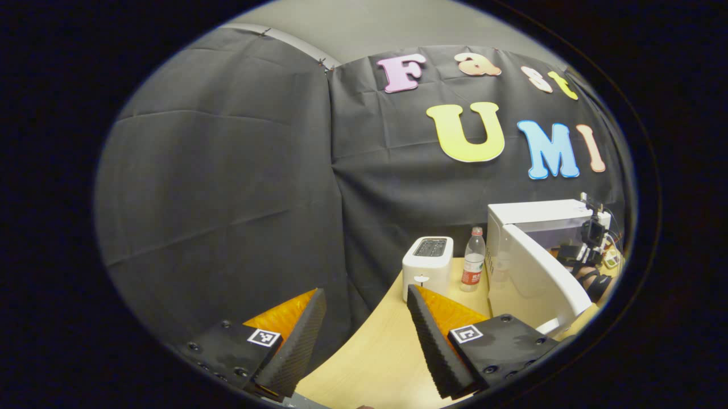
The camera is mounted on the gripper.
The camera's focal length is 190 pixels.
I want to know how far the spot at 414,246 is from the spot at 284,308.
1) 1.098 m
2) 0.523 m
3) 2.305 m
2) 0.523 m

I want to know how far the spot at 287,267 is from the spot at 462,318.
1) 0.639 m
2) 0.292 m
1) 0.639 m

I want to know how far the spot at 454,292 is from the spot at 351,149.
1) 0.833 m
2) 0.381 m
1) 0.833 m

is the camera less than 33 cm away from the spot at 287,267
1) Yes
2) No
2) No

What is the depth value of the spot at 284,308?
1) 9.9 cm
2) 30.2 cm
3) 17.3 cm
1) 9.9 cm

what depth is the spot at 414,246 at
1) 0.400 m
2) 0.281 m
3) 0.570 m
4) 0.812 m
3) 0.570 m

